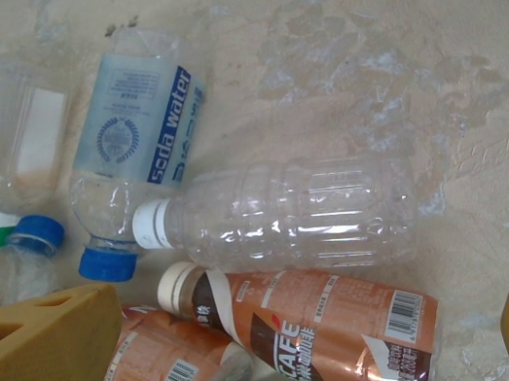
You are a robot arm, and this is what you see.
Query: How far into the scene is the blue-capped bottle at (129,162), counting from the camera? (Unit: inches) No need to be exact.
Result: It's about 9 inches away.
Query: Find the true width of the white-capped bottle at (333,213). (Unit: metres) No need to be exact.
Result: I'd say 0.06 metres.
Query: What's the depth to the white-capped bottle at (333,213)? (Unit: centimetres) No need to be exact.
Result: Maybe 19 centimetres.
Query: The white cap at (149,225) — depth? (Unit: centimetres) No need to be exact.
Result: Roughly 23 centimetres from the viewpoint.
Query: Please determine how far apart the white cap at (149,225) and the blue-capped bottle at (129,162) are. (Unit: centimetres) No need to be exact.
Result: Looks like 4 centimetres.
